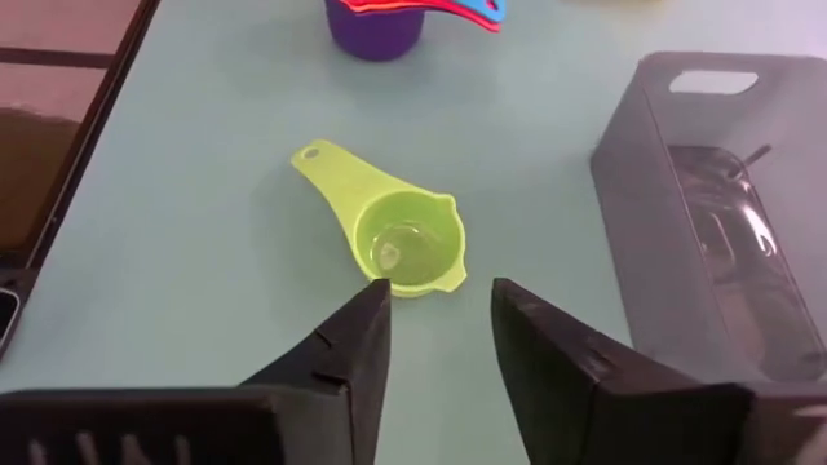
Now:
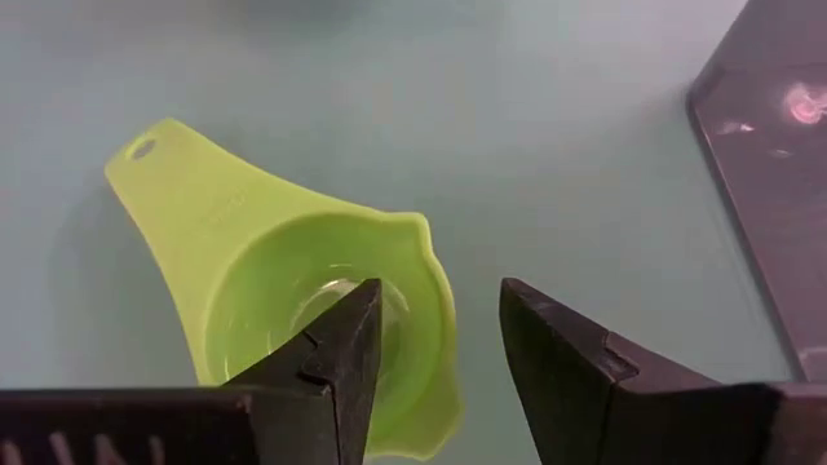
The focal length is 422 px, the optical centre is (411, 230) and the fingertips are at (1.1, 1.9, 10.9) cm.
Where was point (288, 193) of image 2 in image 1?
[388, 180]
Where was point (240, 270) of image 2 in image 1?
[368, 213]
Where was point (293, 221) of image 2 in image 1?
[392, 193]
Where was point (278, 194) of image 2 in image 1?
[383, 180]
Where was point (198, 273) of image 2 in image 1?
[349, 211]
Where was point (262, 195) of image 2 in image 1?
[375, 180]
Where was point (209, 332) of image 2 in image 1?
[357, 237]
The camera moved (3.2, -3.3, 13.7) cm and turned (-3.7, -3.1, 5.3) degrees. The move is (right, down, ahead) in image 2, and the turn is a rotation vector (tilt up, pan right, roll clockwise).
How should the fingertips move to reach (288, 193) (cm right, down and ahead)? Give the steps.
In image 1: (388, 180)
Lens distortion: small
With the camera's turn undone = (388, 180) rotated by (3.7, 3.1, -5.3) degrees = (405, 154)
Disparity in x = 405 - 288 = 117 px
Pixels from centre = 405 - 411 = -6 px
Depth = (focal length × move right - pixels from centre × move ahead) / disparity = (422 × 3.2 - (-6) × 13.7) / 117 = (1350.4 - (-82.2)) / 117 = 1432.6 / 117 = 12.2 cm
Right of the camera = (x - centre x) × depth / focal length = (288 - 411) × 12.2 / 422 = -3.6 cm
Down from the camera = (y - centre y) × depth / focal length = (193 - 230) × 12.2 / 422 = -1.1 cm
From the fingertips = (right, down, depth) - fingertips = (-3.6, -1.1, 12.2) - (1.1, 1.9, 10.9) = (-4.7, -3.0, 1.3) cm
Is that point where the fingertips would close? no
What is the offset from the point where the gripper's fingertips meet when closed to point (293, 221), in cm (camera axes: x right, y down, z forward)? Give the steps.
In image 1: (392, 193)
Lens distortion: small
With the camera's turn undone = (392, 193) rotated by (3.7, 3.1, -5.3) degrees = (410, 166)
Disparity in x = 410 - 293 = 117 px
Pixels from centre = 410 - 411 = -1 px
Depth = (focal length × move right - pixels from centre × move ahead) / disparity = (422 × 3.2 - (-1) × 13.7) / 117 = (1350.4 - (-13.7)) / 117 = 1364.1 / 117 = 11.7 cm
Right of the camera = (x - centre x) × depth / focal length = (293 - 411) × 11.7 / 422 = -3.3 cm
Down from the camera = (y - centre y) × depth / focal length = (221 - 230) × 11.7 / 422 = -0.2 cm
From the fingertips = (right, down, depth) - fingertips = (-3.3, -0.2, 11.7) - (1.1, 1.9, 10.9) = (-4.4, -2.1, 0.8) cm
Is that point where the fingertips would close? maybe
